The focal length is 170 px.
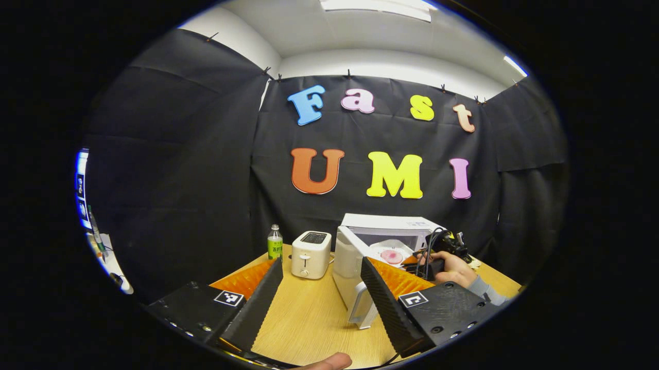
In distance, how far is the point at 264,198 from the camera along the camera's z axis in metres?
0.917

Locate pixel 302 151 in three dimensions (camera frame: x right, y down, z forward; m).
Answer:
(-0.139, -0.233, 0.918)

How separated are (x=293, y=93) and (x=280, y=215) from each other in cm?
91.9

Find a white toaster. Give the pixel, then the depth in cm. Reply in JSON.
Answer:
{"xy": [310, 254], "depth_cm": 48.8}

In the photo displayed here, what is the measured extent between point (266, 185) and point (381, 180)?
25.34 inches

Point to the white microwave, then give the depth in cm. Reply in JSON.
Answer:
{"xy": [383, 225], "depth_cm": 53.2}

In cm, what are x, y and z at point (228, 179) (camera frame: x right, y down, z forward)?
(-51.6, -4.7, 74.9)

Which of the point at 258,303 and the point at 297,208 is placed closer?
the point at 258,303

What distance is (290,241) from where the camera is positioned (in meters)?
0.888

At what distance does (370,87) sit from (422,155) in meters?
0.625

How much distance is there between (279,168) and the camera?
0.914m

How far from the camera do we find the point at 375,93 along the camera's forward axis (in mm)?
897

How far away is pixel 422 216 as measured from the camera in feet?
2.663

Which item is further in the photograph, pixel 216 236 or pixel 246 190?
pixel 246 190

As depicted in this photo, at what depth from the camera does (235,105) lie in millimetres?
720

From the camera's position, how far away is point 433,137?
0.827m

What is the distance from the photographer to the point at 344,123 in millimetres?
908

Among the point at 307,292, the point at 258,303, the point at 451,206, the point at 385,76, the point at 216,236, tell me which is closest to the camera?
the point at 258,303

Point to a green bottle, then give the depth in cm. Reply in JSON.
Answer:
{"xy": [275, 242], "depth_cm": 54.5}

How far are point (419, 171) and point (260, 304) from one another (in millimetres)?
974
